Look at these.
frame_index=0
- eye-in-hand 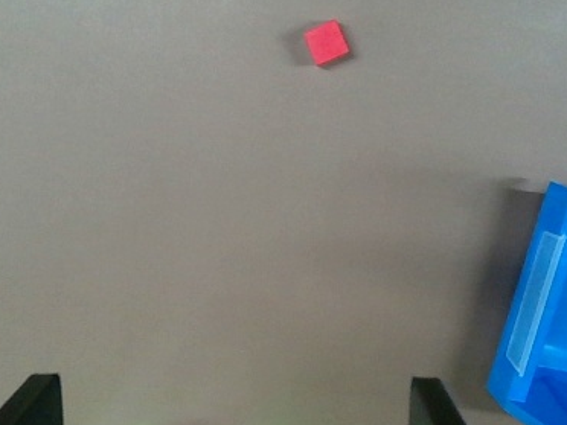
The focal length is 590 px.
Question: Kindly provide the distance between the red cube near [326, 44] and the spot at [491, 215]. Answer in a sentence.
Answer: I get 25.2 cm.

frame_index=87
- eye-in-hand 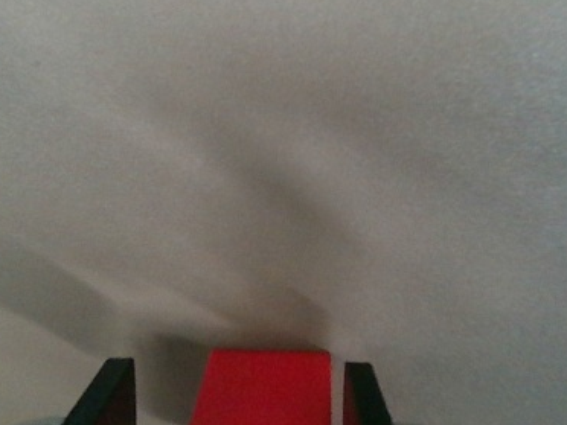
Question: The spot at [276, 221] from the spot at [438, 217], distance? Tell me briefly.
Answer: 4.0 cm

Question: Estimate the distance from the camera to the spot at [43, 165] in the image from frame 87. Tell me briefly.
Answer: Maybe 14.8 cm.

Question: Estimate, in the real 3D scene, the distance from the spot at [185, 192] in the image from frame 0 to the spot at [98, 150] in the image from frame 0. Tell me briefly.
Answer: Estimated: 10.3 cm.

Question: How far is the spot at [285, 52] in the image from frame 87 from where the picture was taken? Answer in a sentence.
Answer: The camera is 13.3 cm from the spot at [285, 52] in the image from frame 87.

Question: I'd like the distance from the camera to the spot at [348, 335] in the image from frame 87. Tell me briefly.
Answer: Maybe 16.1 cm.

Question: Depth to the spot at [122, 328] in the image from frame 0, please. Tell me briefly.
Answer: 68.2 cm, roughly.

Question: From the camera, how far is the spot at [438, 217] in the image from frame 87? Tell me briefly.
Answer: Somewhere near 14.5 cm.

